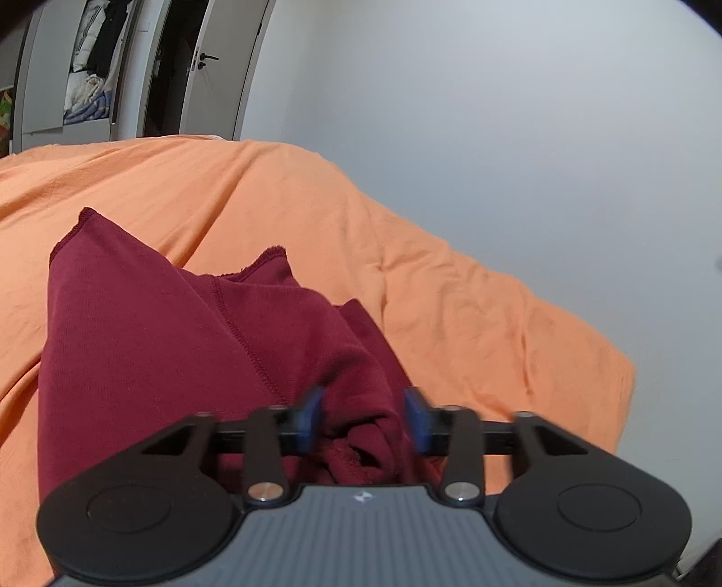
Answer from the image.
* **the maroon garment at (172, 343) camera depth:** 16.0 centimeters
